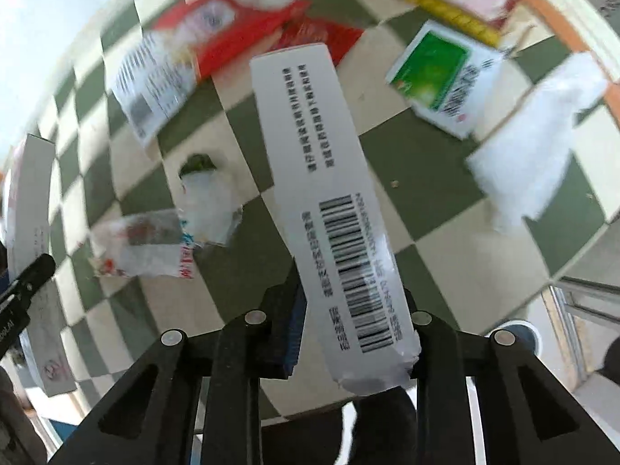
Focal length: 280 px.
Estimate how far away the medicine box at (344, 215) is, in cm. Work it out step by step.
Real size ≈ 2.5 cm
Endpoints: (284, 233), (380, 206)
Apparent size = √((380 − 284)² + (233 − 206)²) = 100 px
Depth = focal length × real size / apparent size = 280 × 2.5 / 100 = 7.0 cm
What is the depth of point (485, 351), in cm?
6.2
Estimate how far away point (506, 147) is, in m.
0.206
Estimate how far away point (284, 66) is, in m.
0.077
